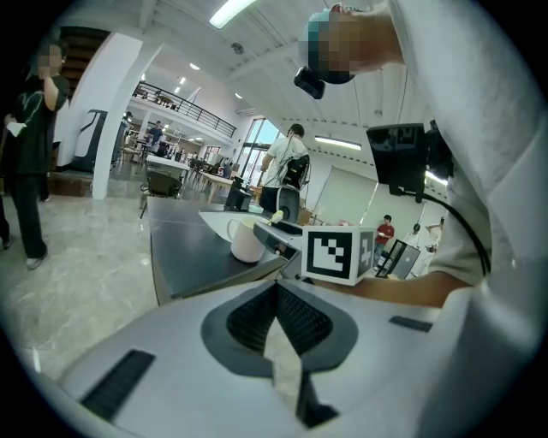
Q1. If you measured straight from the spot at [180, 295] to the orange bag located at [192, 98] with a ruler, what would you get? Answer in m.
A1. Can't see any orange bag.

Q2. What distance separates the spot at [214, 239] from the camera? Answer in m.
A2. 0.356 meters.

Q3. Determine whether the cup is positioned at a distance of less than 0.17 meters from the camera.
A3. No.

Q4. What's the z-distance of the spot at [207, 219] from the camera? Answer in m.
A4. 0.451 meters.

